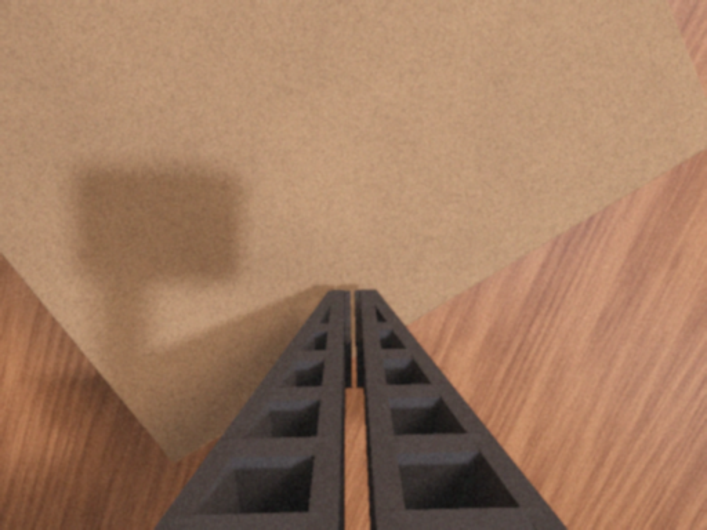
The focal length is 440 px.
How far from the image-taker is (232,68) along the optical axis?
4.81 inches

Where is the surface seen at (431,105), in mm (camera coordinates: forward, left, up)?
(126, -22, 46)

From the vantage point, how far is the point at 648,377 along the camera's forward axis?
173mm

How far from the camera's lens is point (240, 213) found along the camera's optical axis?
13.1 centimetres

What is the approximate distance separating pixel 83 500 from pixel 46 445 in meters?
0.027

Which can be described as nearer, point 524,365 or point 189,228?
point 189,228

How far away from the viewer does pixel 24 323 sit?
0.520ft

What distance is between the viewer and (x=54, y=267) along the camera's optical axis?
13.2 centimetres

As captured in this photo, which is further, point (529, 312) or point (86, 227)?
point (529, 312)

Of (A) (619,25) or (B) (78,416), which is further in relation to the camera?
(B) (78,416)

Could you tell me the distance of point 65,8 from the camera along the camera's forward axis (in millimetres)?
117

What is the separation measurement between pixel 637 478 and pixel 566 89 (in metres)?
0.160

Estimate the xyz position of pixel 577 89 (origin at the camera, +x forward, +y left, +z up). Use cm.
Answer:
(12.7, -6.5, 5.1)

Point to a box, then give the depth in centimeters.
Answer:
(308, 166), 12.8 centimeters

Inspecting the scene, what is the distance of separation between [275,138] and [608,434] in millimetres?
171

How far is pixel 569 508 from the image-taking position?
18.4cm

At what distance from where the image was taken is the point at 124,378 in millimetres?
140

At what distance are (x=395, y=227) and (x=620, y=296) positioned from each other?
0.096 meters
